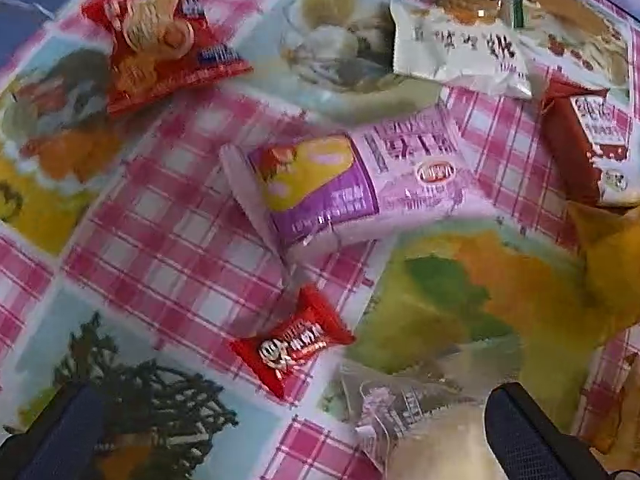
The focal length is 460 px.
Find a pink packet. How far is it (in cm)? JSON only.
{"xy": [314, 196], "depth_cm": 16.3}
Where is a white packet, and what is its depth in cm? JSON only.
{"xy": [478, 55], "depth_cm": 21.2}
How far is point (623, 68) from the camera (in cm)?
24.1
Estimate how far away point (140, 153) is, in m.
0.209
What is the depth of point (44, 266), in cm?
18.9
